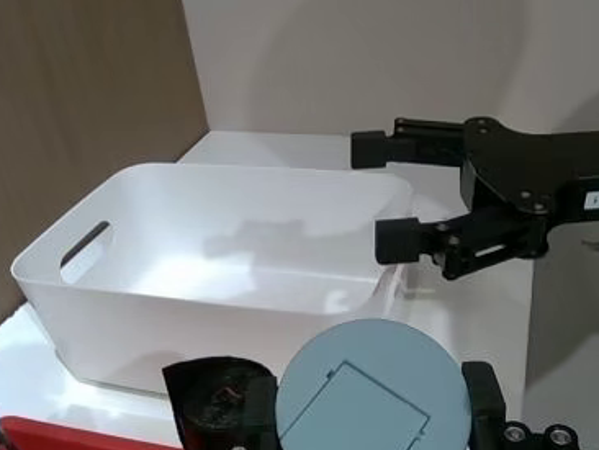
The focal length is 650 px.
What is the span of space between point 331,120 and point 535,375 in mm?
532

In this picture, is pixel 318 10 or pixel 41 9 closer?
pixel 41 9

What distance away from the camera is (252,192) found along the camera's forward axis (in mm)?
629

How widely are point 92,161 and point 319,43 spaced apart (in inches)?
12.54

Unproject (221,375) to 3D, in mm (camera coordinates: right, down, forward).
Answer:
(-37, 72, 317)

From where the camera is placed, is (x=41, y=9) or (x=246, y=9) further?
(x=246, y=9)

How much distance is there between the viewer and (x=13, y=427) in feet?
1.446

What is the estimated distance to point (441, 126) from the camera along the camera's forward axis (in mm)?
323

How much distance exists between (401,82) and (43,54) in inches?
16.59

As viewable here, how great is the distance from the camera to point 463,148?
307mm

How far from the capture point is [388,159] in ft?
1.083

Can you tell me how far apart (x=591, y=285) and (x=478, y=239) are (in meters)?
0.739

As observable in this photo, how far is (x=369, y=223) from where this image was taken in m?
0.606

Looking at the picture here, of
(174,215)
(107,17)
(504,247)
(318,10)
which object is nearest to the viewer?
(504,247)

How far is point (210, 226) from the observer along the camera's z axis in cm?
66.6

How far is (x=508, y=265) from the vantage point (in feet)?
2.067

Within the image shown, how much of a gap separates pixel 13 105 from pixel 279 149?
1.148 feet

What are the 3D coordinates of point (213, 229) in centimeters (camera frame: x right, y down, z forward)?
(-8.7, 0.4, 66.8)

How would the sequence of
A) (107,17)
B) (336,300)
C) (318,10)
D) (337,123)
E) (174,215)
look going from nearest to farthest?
(336,300)
(174,215)
(107,17)
(318,10)
(337,123)

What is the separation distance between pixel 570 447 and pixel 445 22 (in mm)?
681

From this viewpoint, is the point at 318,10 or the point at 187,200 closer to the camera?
the point at 187,200

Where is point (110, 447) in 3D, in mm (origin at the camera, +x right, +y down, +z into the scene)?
(-116, 137, 415)

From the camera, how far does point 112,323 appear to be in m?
0.497
